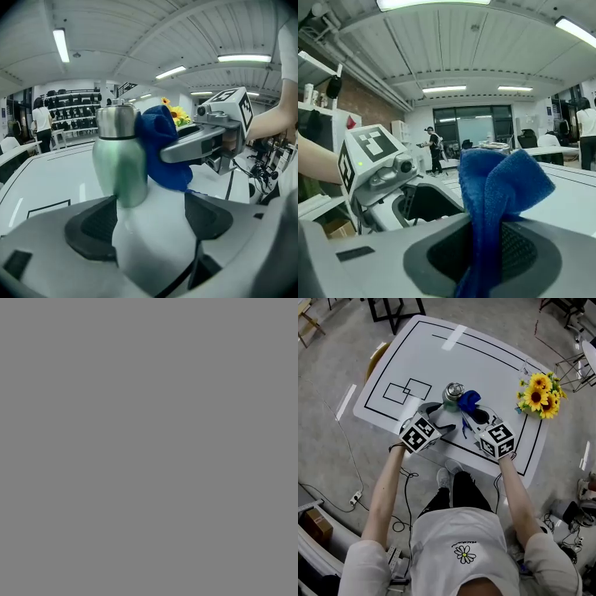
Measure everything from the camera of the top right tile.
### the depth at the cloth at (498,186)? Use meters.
0.084

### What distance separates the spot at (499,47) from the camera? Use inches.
76.9

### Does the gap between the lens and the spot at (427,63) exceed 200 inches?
No

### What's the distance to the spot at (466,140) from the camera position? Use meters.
4.492

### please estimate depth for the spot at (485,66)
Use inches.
105.0

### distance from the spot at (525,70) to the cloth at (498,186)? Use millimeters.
3911

